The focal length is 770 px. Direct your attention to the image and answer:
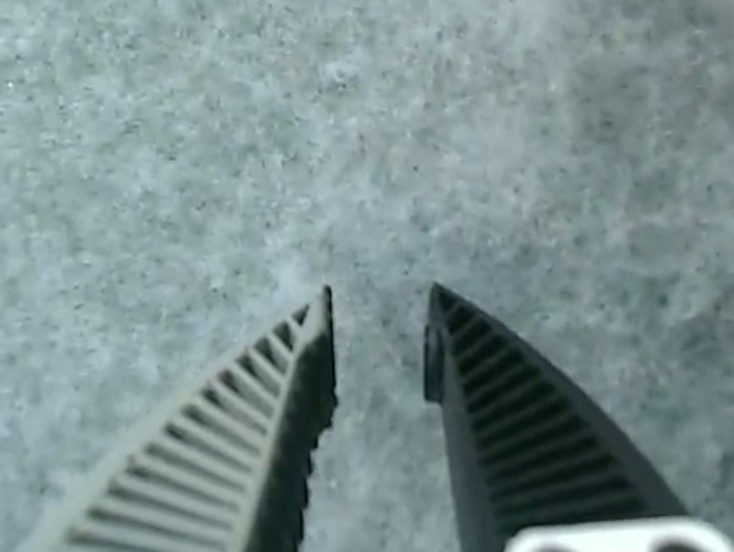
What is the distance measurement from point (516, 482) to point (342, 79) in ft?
0.317

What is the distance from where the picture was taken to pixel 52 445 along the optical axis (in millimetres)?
156

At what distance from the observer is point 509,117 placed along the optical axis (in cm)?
15.9

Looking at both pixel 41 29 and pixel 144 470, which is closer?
pixel 144 470

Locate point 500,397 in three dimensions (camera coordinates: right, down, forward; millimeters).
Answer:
(18, 17, 107)

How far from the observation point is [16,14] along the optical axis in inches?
6.36

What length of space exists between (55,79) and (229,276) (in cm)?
5.4

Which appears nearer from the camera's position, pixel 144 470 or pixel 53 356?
pixel 144 470

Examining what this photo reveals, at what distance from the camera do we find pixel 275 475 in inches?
3.80

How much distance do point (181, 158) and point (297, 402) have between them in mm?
71

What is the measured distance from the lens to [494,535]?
0.280 feet

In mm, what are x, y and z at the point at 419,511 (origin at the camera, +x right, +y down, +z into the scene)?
(10, 46, 156)

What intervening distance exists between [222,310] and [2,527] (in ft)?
0.188

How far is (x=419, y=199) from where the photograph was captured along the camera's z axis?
0.158 meters

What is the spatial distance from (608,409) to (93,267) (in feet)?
0.351

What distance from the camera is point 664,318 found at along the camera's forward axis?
0.513 feet

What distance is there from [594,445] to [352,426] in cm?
6.8

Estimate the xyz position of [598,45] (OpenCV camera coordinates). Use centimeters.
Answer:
(4.9, -4.9, 16.0)

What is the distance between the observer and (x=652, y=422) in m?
0.155

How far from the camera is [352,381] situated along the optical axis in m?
0.157
